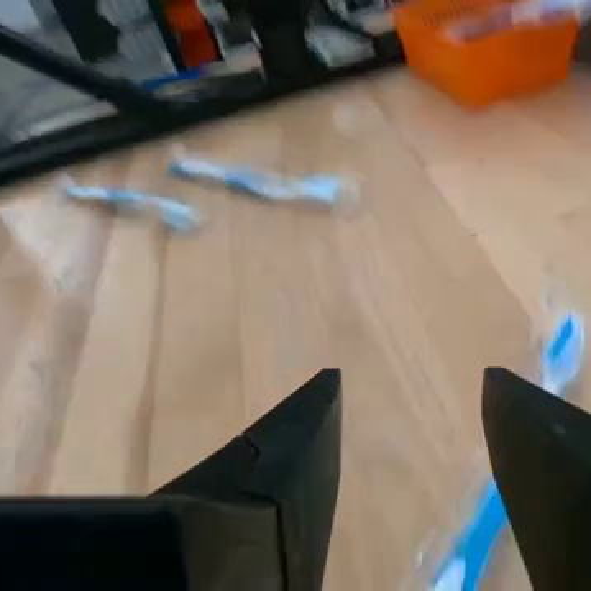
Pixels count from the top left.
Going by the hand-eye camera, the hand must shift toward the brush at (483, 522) down.
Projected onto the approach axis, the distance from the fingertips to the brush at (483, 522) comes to 2 in.
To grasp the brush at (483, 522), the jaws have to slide right.
